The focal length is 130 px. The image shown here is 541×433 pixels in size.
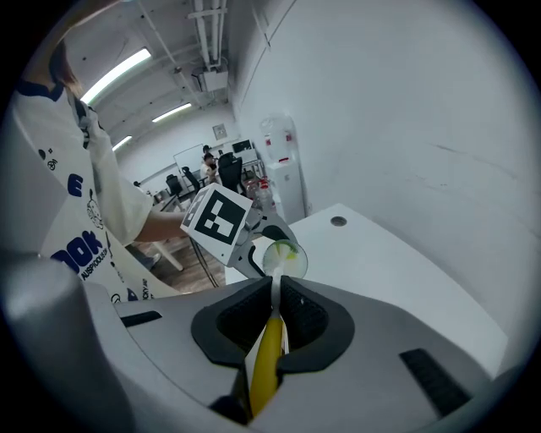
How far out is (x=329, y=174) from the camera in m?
0.901

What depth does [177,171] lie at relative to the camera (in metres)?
3.873

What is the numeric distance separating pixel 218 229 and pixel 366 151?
744mm

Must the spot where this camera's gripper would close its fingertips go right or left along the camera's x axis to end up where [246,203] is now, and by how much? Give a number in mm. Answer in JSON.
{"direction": "left", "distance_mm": 33}

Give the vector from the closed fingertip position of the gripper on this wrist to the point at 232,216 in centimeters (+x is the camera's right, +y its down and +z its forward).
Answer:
(-4.8, -4.9, 4.9)

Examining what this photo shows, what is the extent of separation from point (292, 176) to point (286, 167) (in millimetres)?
118

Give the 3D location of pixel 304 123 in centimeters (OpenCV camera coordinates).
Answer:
(23.3, -73.1, 89.9)

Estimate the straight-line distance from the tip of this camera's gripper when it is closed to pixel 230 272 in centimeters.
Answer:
36.9

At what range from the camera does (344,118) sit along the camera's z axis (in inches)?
22.29

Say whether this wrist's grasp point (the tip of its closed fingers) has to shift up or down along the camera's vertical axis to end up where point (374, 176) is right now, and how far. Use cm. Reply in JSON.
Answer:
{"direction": "up", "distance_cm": 24.4}

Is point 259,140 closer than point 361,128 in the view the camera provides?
No

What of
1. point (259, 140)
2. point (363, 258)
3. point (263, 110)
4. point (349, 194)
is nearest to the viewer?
point (363, 258)

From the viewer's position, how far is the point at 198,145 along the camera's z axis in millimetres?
3792

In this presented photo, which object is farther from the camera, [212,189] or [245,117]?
[245,117]

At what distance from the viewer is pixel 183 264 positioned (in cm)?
169.4

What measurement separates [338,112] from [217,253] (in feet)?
2.866

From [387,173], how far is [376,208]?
20.7 centimetres

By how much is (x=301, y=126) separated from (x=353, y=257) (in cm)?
107.0

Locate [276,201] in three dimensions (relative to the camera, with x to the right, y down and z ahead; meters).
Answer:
(0.013, -0.141, 1.508)

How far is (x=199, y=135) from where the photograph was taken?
3704 millimetres

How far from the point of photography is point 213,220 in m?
0.139

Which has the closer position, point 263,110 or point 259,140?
point 263,110

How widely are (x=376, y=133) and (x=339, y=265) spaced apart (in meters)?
0.599

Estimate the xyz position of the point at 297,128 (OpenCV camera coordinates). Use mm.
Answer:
(192, -772, 1027)

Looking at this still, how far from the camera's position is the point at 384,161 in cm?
46.7

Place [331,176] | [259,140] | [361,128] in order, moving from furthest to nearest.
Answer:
1. [259,140]
2. [331,176]
3. [361,128]

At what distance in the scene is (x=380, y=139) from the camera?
0.436 metres
